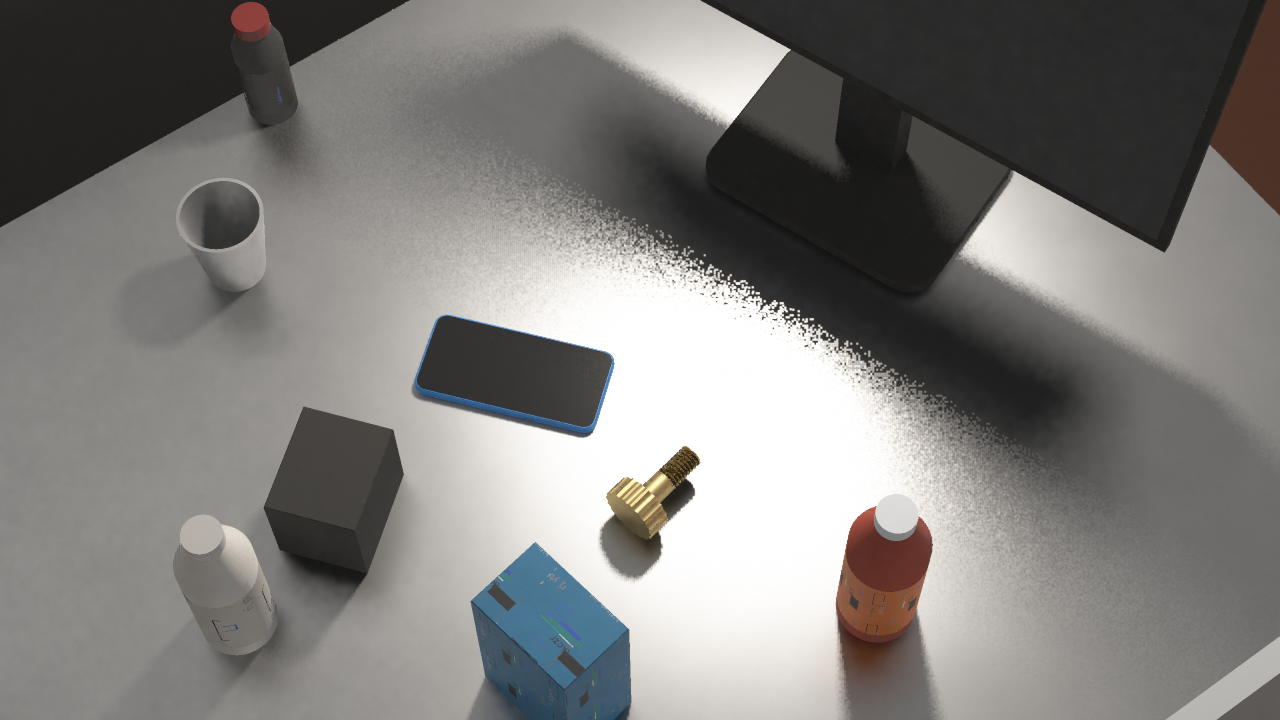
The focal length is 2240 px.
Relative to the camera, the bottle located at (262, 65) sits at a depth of 184 centimetres.
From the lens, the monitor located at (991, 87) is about 168 centimetres away.
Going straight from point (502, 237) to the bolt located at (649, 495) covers 29 centimetres.
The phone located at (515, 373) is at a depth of 179 centimetres.
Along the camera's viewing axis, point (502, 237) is 186 centimetres out.
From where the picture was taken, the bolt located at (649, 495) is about 170 centimetres away.
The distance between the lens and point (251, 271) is 181 centimetres.
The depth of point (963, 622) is 170 centimetres.
